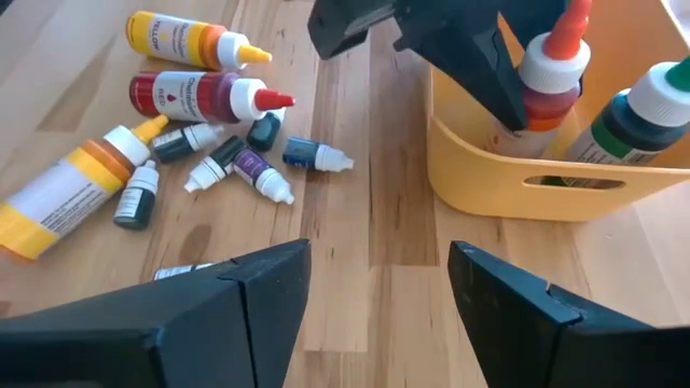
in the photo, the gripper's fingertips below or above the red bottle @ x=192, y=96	Below.
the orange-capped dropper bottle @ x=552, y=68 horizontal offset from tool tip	0.081m to the right.
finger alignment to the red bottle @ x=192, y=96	0.117m to the left, 0.036m up.
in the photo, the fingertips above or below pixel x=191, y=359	Above.
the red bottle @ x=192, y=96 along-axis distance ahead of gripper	0.145m.
